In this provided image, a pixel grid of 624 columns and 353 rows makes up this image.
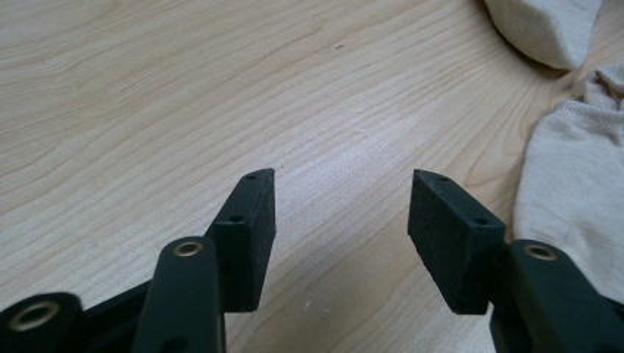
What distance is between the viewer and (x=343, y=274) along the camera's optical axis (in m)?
0.125

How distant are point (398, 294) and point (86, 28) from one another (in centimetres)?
22.5

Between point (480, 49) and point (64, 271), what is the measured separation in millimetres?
242

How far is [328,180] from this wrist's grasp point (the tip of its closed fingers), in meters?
0.033

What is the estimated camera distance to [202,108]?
0.534 feet

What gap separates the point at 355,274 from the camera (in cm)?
12.5

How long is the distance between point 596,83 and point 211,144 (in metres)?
0.206

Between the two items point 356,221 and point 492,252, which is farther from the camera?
point 356,221

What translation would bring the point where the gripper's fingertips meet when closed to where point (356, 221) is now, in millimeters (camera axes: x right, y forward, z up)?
(9, 23, -12)

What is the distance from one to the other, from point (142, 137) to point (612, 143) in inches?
9.31

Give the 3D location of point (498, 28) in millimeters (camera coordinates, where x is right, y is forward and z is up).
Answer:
(120, 205, 96)

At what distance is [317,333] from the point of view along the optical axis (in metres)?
0.114

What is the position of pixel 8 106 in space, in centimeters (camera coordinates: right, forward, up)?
(-15.1, 15.8, 3.5)

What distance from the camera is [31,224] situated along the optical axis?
12.9 cm

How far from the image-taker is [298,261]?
127mm

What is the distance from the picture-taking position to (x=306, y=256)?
128mm

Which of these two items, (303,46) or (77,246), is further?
(303,46)

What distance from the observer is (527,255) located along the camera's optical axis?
0.212 ft

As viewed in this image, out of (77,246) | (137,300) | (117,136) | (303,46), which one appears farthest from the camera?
(303,46)

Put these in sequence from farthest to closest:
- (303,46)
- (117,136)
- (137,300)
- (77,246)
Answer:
(303,46) > (117,136) > (77,246) > (137,300)

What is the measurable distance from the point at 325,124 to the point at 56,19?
17.8 centimetres

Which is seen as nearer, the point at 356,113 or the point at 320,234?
the point at 320,234

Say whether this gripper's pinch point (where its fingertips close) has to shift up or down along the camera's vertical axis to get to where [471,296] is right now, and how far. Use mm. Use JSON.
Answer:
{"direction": "down", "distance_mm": 20}

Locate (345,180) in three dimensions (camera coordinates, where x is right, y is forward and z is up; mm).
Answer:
(15, 146, -2)

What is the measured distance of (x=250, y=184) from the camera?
0.091 m

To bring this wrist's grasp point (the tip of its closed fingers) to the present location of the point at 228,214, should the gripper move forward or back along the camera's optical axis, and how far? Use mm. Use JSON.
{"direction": "back", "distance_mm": 38}

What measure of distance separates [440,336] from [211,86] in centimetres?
15.7
